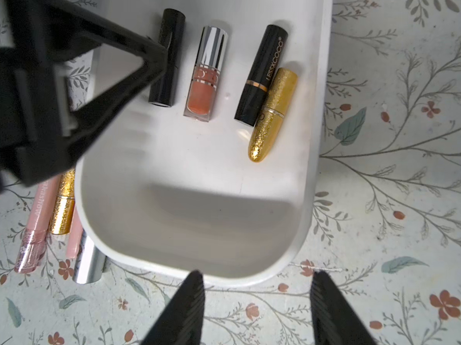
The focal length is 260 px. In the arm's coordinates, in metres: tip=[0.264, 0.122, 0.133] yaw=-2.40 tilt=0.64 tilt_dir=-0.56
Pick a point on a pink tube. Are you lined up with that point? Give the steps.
Pink tube: pixel (32, 250)
Where the gripper would land, going straight down: (282, 247)
Offset right in the image ≈ -0.253 m
Offset up in the image ≈ -0.029 m
Image right, in the arm's axes = (cos(yaw), sin(yaw)) = (cos(-2.40), sin(-2.40)) = (-0.737, -0.675)
Image up, in the arm's axes = (-sin(yaw), cos(yaw)) = (0.675, -0.737)
Move = offset right × image right + offset up × image up = -0.253 × (-0.737, -0.675) + (-0.029) × (0.675, -0.737) = (0.167, 0.192) m
New position = tip + move = (0.264, 0.122) + (0.167, 0.192) = (0.431, 0.314) m
Length of the move = √(0.167² + 0.192²) = 0.254 m
Lined up (within 0.02 m)? 0.254 ≥ 0.02, so no
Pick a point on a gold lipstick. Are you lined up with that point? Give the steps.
Gold lipstick: pixel (276, 104)
Where the gripper would land, going straight down: (282, 247)
Offset right in the image ≈ -0.010 m
Offset up in the image ≈ 0.093 m
Image right, in the arm's axes = (cos(yaw), sin(yaw)) = (cos(-2.40), sin(-2.40)) = (-0.737, -0.675)
Image up, in the arm's axes = (-sin(yaw), cos(yaw)) = (0.675, -0.737)
Move = offset right × image right + offset up × image up = -0.010 × (-0.737, -0.675) + 0.093 × (0.675, -0.737) = (0.070, -0.062) m
New position = tip + move = (0.264, 0.122) + (0.070, -0.062) = (0.334, 0.060) m
Length of the move = √(0.070² + (-0.062)²) = 0.094 m
Lined up (within 0.02 m)? 0.094 ≥ 0.02, so no
